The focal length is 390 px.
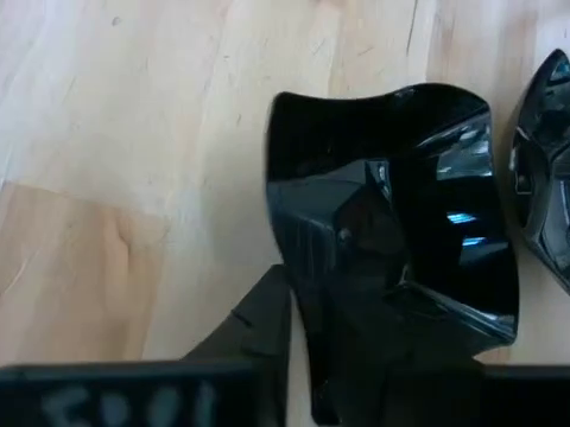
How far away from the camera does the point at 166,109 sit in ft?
0.37

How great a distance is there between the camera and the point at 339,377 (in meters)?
0.09

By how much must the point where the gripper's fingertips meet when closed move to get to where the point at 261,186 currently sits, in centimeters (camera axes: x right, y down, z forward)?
(-1.5, -2.9, 1.5)

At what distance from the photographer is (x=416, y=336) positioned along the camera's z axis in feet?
0.22

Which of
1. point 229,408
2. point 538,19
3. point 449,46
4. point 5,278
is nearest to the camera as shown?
point 229,408

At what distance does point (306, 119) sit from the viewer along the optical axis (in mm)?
105

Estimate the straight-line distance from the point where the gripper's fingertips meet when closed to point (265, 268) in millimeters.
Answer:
20

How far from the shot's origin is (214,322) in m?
0.12

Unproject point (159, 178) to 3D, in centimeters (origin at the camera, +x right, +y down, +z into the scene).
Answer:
(-3.6, -1.0, 11.0)

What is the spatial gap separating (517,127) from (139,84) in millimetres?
146

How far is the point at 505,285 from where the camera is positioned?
0.407ft

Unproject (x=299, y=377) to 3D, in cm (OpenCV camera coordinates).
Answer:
(0.5, 5.5, 12.8)

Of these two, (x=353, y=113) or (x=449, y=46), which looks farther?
(x=449, y=46)

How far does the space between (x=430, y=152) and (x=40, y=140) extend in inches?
4.30

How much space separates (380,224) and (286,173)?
0.03m

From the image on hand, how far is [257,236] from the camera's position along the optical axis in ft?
0.41

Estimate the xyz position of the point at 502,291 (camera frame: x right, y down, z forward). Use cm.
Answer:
(6.9, 2.5, 12.4)

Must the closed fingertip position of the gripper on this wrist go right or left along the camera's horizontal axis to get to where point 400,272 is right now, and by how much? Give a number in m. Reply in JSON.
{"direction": "right", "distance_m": 0.027}

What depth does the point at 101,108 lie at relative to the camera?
103 millimetres

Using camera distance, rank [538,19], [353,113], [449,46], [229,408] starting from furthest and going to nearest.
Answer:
[538,19] → [449,46] → [353,113] → [229,408]

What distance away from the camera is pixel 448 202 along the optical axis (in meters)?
0.12

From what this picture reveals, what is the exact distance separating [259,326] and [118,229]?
5.5cm

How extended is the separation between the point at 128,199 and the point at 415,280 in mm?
86

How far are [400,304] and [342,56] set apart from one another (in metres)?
0.09

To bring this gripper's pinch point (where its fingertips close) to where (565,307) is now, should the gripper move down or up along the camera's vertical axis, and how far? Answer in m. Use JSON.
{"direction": "down", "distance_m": 0.030}

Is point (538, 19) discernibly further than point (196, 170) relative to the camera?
Yes

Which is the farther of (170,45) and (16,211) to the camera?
(170,45)
